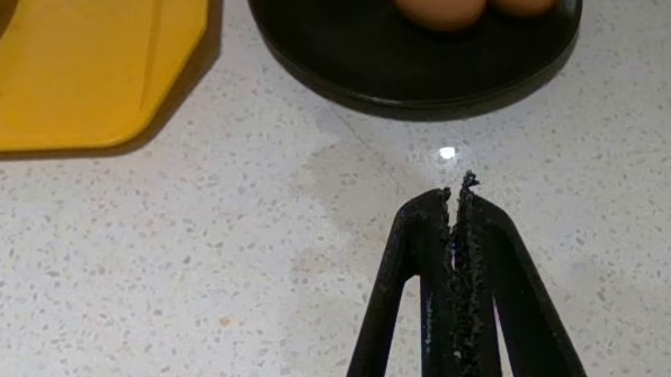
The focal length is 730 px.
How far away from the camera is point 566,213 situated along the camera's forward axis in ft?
1.234

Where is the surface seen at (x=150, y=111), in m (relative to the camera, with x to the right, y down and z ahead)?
(-0.096, -0.039, 0.393)

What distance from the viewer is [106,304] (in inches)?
13.61

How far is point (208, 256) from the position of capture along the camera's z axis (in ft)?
1.182

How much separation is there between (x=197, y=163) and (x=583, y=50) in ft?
0.789

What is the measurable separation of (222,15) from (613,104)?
240mm

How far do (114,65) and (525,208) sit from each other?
246 mm

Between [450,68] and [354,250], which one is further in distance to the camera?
[450,68]

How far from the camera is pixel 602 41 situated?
44.8cm

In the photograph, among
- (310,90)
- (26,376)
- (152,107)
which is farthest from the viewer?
(310,90)

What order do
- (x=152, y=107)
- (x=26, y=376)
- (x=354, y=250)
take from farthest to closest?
(x=152, y=107), (x=354, y=250), (x=26, y=376)

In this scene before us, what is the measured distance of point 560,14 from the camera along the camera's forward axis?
434mm

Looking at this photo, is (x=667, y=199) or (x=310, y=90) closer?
(x=667, y=199)

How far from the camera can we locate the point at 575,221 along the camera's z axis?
373mm

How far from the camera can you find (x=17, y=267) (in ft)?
1.173

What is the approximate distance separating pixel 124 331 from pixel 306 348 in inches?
3.34

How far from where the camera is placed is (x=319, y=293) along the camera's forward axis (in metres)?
0.349

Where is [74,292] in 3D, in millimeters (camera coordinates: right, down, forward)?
(-123, 50, 350)

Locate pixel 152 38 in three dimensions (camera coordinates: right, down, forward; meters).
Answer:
(-0.107, -0.087, 0.444)

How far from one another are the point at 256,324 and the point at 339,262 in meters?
0.051

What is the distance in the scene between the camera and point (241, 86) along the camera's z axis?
425mm

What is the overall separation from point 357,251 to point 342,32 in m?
0.147
